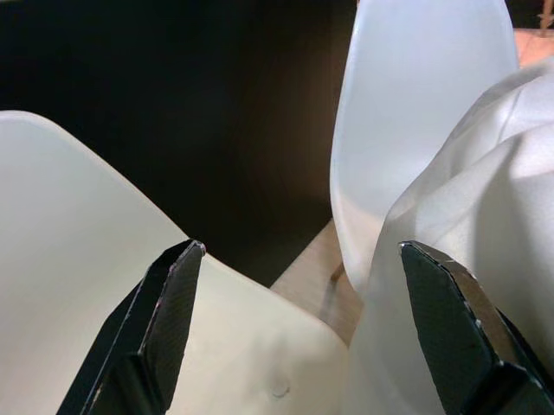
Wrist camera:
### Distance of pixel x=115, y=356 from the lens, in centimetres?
7 centimetres

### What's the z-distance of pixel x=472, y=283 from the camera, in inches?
3 inches

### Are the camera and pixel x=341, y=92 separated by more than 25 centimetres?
yes

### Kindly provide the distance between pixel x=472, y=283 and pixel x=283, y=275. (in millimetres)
1038 millimetres

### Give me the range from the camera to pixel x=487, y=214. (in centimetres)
11 centimetres

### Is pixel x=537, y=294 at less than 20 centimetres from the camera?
yes

